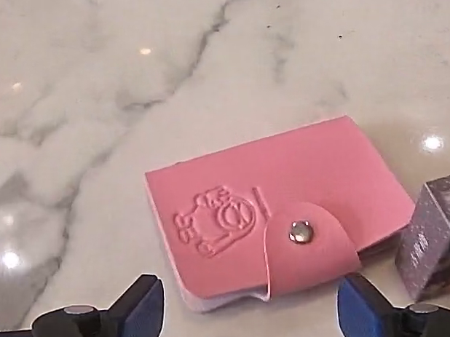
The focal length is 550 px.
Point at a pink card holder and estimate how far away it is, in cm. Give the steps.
Position in the image: (277, 215)
Endpoints: (167, 247), (397, 180)
Apparent span = √((397 - 167)² + (247 - 180)²) = 240 px
Actual span ≈ 10.2 cm
Distance = focal length · actual span / apparent span = 550 · 10.2 / 240 = 23.4 cm
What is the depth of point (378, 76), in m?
0.309
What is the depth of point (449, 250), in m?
0.185
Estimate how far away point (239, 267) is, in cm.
20.7
